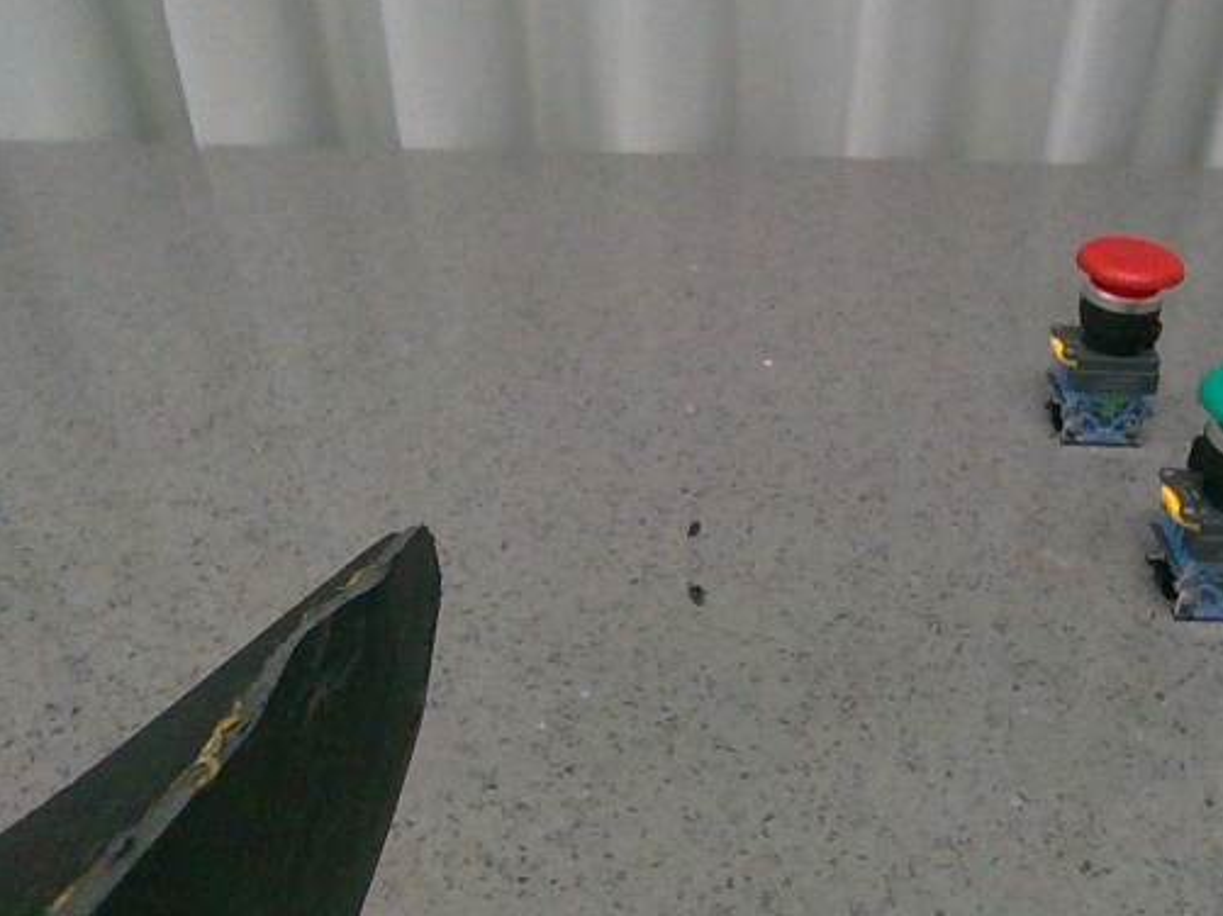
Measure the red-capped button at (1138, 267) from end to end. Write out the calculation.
Physical size ~ 3.5 cm
Opposite edges: (1082, 267), (1182, 267)
Apparent size = 1182 - 1082 = 100 px
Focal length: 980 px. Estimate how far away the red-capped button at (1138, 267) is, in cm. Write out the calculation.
Distance from the camera = focal length * physical size / apparent size = 980 * 3.5 / 100 = 34.3 cm
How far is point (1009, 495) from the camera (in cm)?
35.7
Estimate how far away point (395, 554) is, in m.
0.089
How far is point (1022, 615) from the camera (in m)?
0.305
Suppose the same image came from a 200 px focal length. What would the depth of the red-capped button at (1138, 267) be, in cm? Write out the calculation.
Distance from the camera = focal length * physical size / apparent size = 200 * 3.5 / 100 = 7.0 cm
